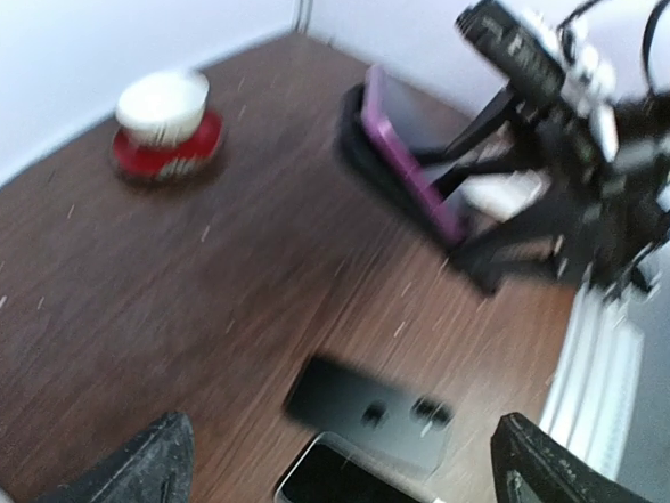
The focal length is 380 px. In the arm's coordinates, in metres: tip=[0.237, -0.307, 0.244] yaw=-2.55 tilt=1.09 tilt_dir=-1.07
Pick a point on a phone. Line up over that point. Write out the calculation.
Phone: at (333, 473)
Going straight down, the gripper lands at: (295, 476)
Offset right in the image: about 0.031 m
Offset up in the image: about 0.003 m
Image right, in the arm's axes = (cos(yaw), sin(yaw)) = (cos(-2.55), sin(-2.55)) = (-0.830, -0.558)
Image up, in the arm's axes = (-sin(yaw), cos(yaw)) = (0.558, -0.830)
Move = offset right * image right + offset up * image up = 0.031 * (-0.830, -0.558) + 0.003 * (0.558, -0.830) = (-0.024, -0.020) m
Target = tip + move = (0.237, -0.307) + (-0.024, -0.020) = (0.213, -0.327) m
Distance to move = sqrt((-0.024)^2 + (-0.020)^2) = 0.031 m
Already lined up (within 0.02 m)? 0.031 >= 0.02, so no
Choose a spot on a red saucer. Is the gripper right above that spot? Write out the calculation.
Red saucer: at (145, 163)
Going straight down, the gripper lands at: (295, 476)
Offset right in the image: about -0.214 m
Offset up in the image: about 0.325 m
Image right, in the arm's axes = (cos(yaw), sin(yaw)) = (cos(-2.55), sin(-2.55)) = (-0.830, -0.558)
Image up, in the arm's axes = (-sin(yaw), cos(yaw)) = (0.558, -0.830)
Move = offset right * image right + offset up * image up = -0.214 * (-0.830, -0.558) + 0.325 * (0.558, -0.830) = (0.359, -0.150) m
Target = tip + move = (0.237, -0.307) + (0.359, -0.150) = (0.596, -0.457) m
Distance to move = sqrt(0.359^2 + (-0.150)^2) = 0.389 m
Lined up (within 0.02 m)? 0.389 >= 0.02, so no
